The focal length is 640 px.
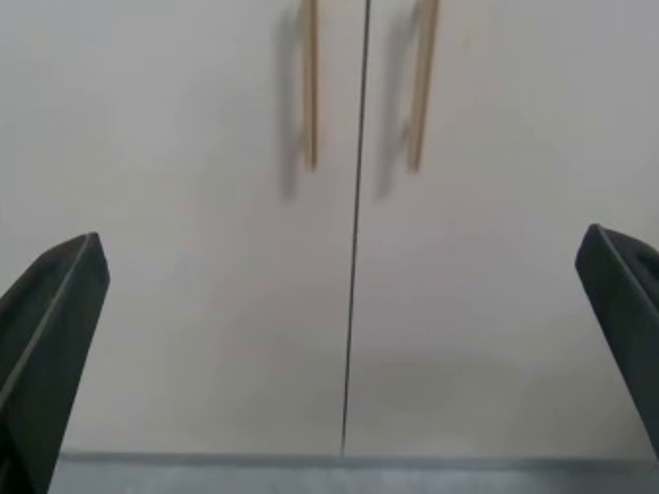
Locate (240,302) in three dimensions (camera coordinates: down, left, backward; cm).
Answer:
(5.6, 9.1, -62.5)

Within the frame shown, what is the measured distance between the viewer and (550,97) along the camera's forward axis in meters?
0.49

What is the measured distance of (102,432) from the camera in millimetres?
759

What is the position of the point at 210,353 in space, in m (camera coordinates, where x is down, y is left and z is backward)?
(0.116, 0.130, -0.673)

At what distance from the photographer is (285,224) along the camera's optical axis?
56.3 centimetres

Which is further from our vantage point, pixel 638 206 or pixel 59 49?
pixel 638 206

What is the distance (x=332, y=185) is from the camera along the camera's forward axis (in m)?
0.54

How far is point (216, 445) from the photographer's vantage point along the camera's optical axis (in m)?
0.78

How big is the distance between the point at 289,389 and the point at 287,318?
0.384 ft

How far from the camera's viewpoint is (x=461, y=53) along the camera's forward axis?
1.528ft

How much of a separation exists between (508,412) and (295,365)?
0.876ft

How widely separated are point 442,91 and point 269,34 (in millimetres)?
135

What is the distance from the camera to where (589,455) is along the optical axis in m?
0.80

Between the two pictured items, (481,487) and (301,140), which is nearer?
(301,140)

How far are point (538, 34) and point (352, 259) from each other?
0.810ft

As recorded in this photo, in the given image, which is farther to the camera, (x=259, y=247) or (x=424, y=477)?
(x=424, y=477)

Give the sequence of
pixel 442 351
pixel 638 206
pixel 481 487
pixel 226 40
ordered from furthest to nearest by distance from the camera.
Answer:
pixel 481 487, pixel 442 351, pixel 638 206, pixel 226 40

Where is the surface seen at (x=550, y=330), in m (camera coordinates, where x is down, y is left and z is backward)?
(0.087, -0.227, -0.658)

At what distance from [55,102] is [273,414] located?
0.43 m

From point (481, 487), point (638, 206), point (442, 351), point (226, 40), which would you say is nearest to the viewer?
point (226, 40)

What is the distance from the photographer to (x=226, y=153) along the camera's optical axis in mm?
515

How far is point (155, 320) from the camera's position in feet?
2.09

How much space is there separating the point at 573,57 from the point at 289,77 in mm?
207
